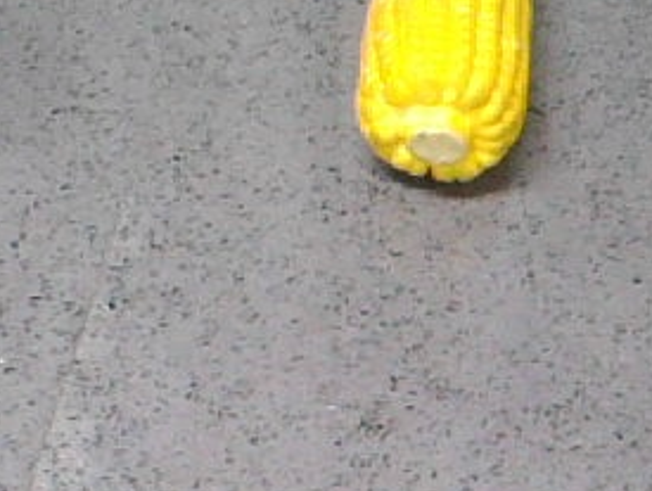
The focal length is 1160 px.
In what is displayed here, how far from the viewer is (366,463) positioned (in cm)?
30.0

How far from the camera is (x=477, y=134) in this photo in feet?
1.125

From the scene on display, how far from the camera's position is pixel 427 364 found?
0.321m

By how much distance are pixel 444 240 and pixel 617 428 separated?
7.8cm

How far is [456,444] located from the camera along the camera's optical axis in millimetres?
304

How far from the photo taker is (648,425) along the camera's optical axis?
1.014 ft

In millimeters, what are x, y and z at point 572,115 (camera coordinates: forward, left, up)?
(388, -81, 42)

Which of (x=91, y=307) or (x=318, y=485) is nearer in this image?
(x=318, y=485)

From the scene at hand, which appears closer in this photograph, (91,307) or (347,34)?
(91,307)

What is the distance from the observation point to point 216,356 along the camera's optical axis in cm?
32.2

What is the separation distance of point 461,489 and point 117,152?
15.7 cm

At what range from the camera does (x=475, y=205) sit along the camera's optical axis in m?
0.361

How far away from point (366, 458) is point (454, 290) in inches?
2.48

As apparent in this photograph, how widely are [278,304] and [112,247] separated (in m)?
0.054

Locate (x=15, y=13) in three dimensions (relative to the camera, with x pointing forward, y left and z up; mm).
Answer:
(418, 109, 81)

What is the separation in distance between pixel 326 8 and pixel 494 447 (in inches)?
7.32

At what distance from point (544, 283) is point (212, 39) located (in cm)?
14.9

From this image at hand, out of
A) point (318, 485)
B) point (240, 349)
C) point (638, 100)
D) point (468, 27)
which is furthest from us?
point (638, 100)

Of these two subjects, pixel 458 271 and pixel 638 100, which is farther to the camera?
pixel 638 100

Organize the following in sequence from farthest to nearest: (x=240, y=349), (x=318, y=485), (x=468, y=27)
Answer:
(x=468, y=27) > (x=240, y=349) > (x=318, y=485)

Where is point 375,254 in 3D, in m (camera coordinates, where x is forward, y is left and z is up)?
(0.348, -0.015, -0.003)

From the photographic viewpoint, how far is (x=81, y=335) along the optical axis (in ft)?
1.070

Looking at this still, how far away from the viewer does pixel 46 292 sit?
336mm
